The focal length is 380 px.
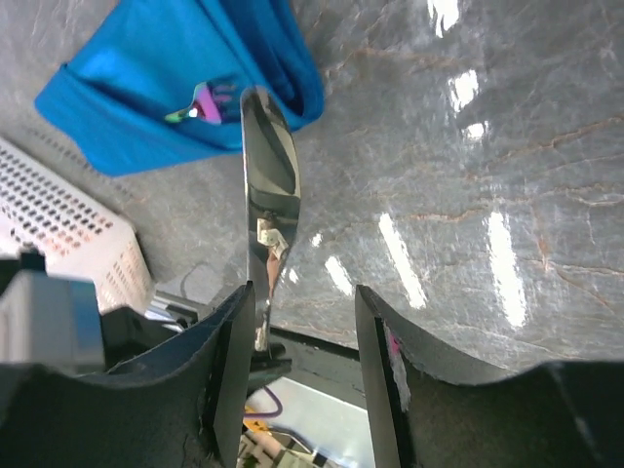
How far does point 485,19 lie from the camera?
12.3 centimetres

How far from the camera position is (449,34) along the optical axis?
0.132 metres

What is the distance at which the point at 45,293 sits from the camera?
0.127 meters

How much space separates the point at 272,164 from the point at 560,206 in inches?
4.65

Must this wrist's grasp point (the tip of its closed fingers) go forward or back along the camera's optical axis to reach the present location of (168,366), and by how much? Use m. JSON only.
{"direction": "back", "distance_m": 0.077}

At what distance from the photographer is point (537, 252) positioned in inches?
6.92

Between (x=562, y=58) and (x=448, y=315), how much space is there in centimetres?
16.8

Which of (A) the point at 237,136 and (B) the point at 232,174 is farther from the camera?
(B) the point at 232,174

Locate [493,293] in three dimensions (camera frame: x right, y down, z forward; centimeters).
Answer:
(10.2, 3.3, 21.1)

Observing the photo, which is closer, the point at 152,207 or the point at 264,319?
the point at 264,319

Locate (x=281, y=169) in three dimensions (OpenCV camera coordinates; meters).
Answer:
(-0.010, -0.023, 0.134)

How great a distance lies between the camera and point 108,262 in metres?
0.414

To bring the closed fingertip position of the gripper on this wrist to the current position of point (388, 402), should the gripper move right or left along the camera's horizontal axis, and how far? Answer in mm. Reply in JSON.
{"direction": "right", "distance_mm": 20}

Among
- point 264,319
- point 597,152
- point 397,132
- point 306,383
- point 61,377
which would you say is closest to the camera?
point 61,377

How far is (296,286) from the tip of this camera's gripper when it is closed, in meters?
0.187

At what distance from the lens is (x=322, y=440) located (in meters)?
0.727

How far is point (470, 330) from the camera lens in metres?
0.245

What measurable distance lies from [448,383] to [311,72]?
0.487 feet

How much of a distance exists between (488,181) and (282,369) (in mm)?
171

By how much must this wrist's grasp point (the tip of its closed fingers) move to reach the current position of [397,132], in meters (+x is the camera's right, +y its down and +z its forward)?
(0.041, -0.067, 0.021)

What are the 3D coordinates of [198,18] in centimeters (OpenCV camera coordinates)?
(-4.7, -9.0, 15.7)

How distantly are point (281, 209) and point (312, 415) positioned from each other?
578mm

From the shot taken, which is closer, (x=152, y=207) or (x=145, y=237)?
(x=152, y=207)

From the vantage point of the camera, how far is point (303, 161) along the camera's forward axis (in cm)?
21.7

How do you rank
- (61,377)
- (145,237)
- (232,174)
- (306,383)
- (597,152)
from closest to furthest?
(61,377)
(597,152)
(232,174)
(145,237)
(306,383)

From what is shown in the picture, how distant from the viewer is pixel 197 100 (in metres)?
0.210
